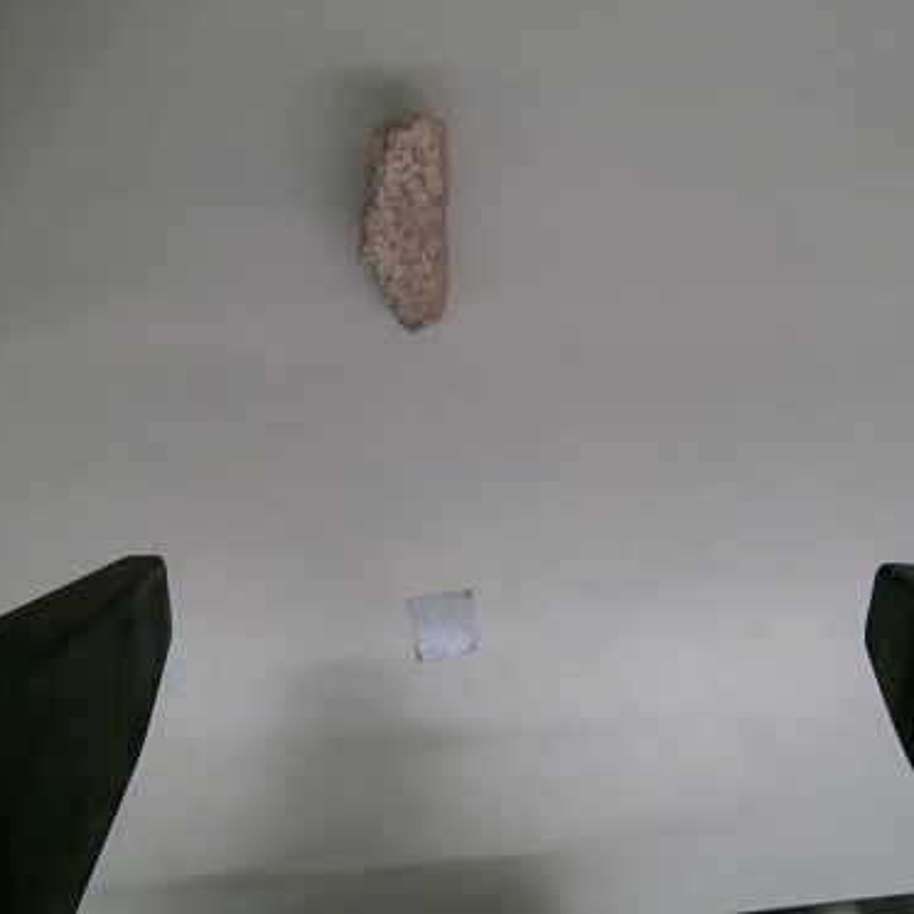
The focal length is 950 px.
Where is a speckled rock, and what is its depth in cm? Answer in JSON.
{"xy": [409, 165], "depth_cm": 28.8}
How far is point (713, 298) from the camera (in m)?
0.345
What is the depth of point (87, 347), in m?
0.322
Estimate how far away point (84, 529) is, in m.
0.332
